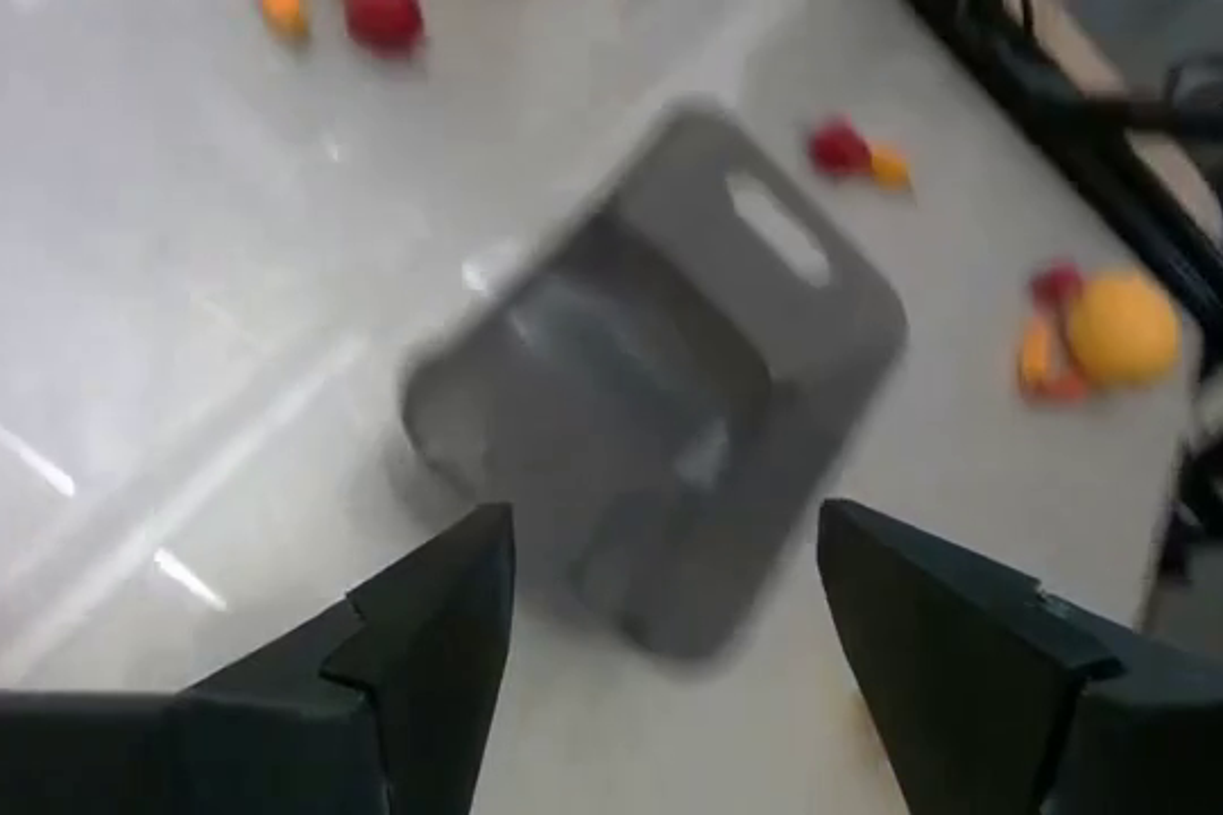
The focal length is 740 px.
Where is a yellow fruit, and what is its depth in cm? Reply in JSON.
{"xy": [1119, 320], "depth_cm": 45.4}
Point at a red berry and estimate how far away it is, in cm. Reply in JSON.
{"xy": [839, 146], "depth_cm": 42.6}
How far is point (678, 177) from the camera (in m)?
0.327
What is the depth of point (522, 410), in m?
0.318
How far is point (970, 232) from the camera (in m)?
0.482
